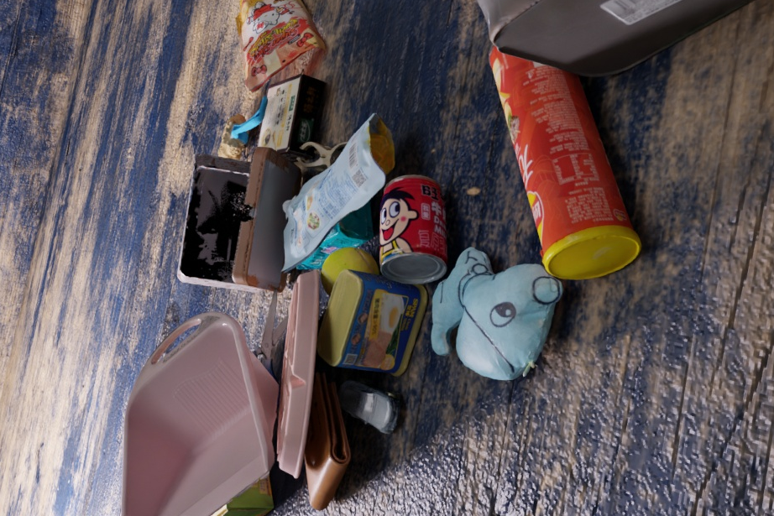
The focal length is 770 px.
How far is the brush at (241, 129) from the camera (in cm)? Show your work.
Edges: (263, 95), (226, 158)
Physical size across the line of sight ~ 10.9 cm
Size in pixels = sqrt((263 - 226)**2 + (158 - 95)**2) = 73 px
Depth = focal length * physical size / size in pixels = 770 * 10.9 / 73 = 115.0 cm
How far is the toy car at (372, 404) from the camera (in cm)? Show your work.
Edges: (339, 388), (397, 421)
Physical size across the line of sight ~ 7.0 cm
Size in pixels = sqrt((397 - 339)**2 + (421 - 388)**2) = 67 px
Depth = focal length * physical size / size in pixels = 770 * 7.0 / 67 = 80.4 cm
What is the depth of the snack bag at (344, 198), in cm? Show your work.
Edges: (392, 137), (284, 245)
Physical size across the line of sight ~ 17.1 cm
Size in pixels = sqrt((392 - 284)**2 + (245 - 137)**2) = 153 px
Depth = focal length * physical size / size in pixels = 770 * 17.1 / 153 = 86.1 cm
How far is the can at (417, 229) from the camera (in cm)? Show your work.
Edges: (414, 175), (412, 284)
Physical size across the line of sight ~ 11.0 cm
Size in pixels = sqrt((414 - 412)**2 + (284 - 175)**2) = 109 px
Depth = focal length * physical size / size in pixels = 770 * 11.0 / 109 = 77.7 cm
